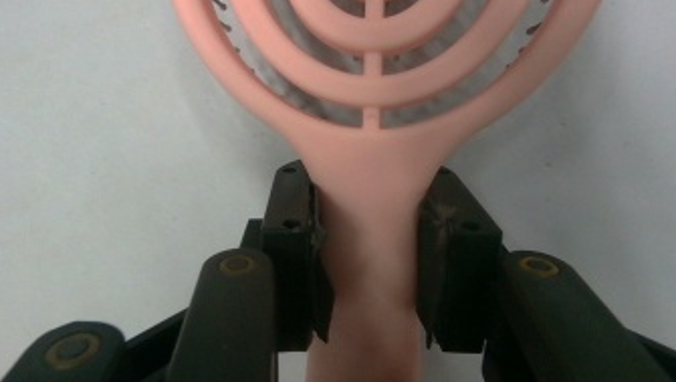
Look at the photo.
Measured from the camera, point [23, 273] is 0.109 m away.
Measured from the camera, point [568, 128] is 0.109 m away.
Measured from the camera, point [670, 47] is 0.107 m away.
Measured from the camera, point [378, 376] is 0.081 m away.
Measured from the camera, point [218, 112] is 0.105 m away.
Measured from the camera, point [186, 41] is 0.102 m away.
